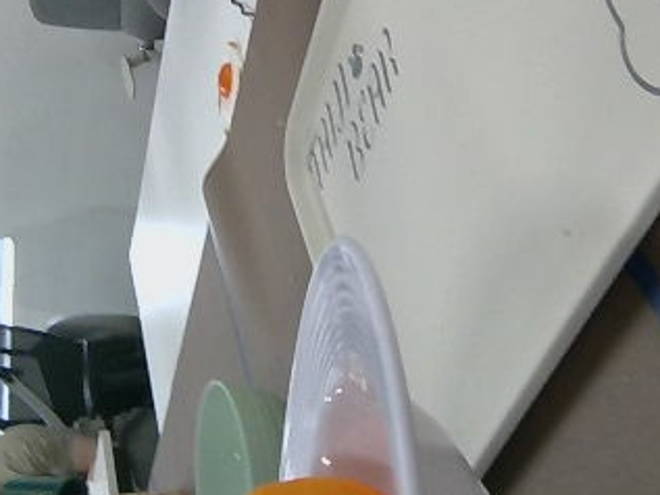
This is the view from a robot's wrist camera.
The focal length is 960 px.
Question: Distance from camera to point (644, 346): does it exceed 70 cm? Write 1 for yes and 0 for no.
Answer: 0

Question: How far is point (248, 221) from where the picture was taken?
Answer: The distance between the camera and point (248, 221) comes out to 84.9 cm.

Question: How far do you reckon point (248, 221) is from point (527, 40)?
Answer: From point (248, 221) to point (527, 40) it is 49.3 cm.

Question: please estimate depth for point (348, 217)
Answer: Point (348, 217) sits 57.7 cm from the camera.

